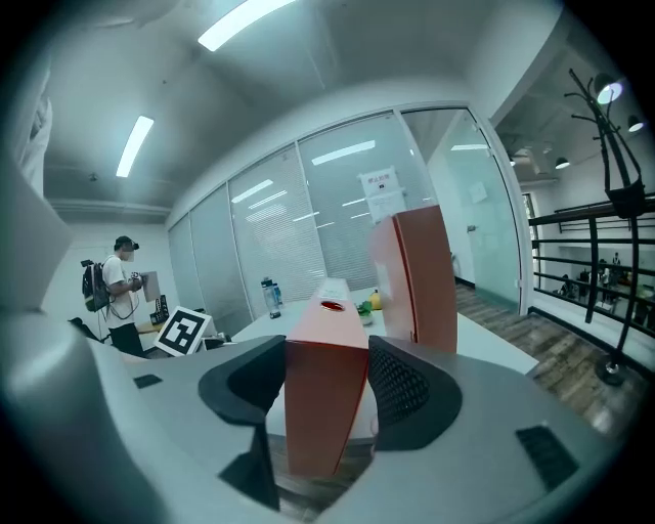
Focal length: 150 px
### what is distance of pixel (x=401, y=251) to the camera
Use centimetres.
approx. 15.9 centimetres

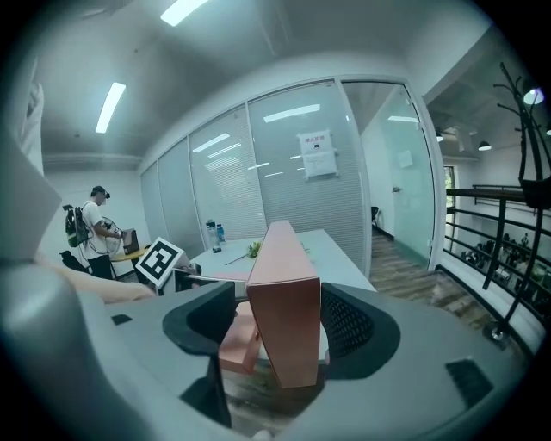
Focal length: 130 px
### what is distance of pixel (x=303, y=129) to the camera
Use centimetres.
approx. 120.3 centimetres

